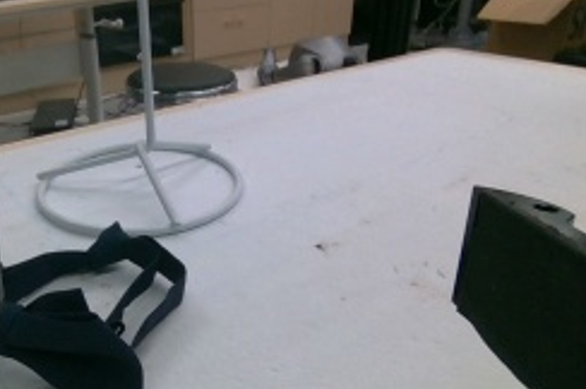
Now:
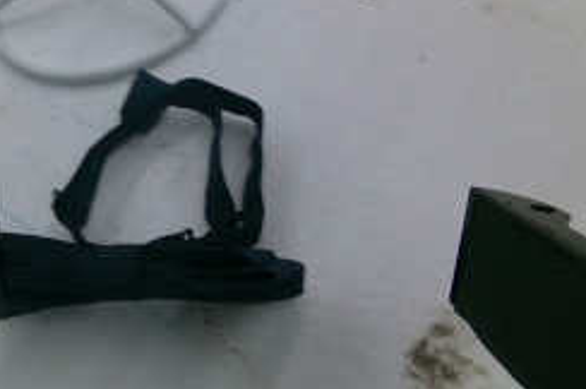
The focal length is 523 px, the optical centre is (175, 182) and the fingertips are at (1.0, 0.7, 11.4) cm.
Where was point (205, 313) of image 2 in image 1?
out of view
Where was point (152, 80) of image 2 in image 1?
[118, 231]
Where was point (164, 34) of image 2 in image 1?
[155, 223]
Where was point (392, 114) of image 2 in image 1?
[298, 324]
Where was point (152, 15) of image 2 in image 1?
[155, 212]
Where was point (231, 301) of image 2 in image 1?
out of view
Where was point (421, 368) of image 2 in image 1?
out of view
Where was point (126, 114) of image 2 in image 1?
[90, 250]
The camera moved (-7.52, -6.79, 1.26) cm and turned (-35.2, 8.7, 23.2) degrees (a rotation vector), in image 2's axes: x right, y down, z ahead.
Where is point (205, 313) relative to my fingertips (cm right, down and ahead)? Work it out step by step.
Same point in image 1: out of view, so can't triangulate
Estimated depth ≈ 18.8 cm
Right of the camera = (x - centre x) · depth / focal length = (205 - 175) · 18.8 / 523 = 1.1 cm
Down from the camera = (y - centre y) · depth / focal length = (313 - 182) · 18.8 / 523 = 4.7 cm
Offset = (right, down, depth) - fingertips = (1.1, 4.7, 18.8) - (1.0, 0.7, 11.4) = (0.1, 4.0, 7.4) cm
Between the fingers? no
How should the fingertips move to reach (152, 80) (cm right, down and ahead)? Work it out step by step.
Same point in image 1: (118, 231)
Lens distortion: small
Corrected for the turn = (118, 231) rotated by (35.2, -8.7, -23.2) degrees = (-23, -69)
Shift in x = -23 - 152 = -175 px
Pixels from centre = -23 - 175 = -198 px
Depth = (focal length · move right - pixels from centre · move ahead) / shift = (523 · (-7.52) - (-198) · 1.26) / (-175) = (-3932.96 - (-249.48)) / (-175) = -3683.48 / (-175) = 21.0 cm
Right of the camera = (x - centre x) · depth / focal length = (152 - 175) · 21.0 / 523 = -0.9 cm
Down from the camera = (y - centre y) · depth / focal length = (80 - 182) · 21.0 / 523 = -4.1 cm
Offset = (right, down, depth) - fingertips = (-0.9, -4.1, 21.0) - (1.0, 0.7, 11.4) = (-1.9, -4.8, 9.6) cm
Between the fingers? no
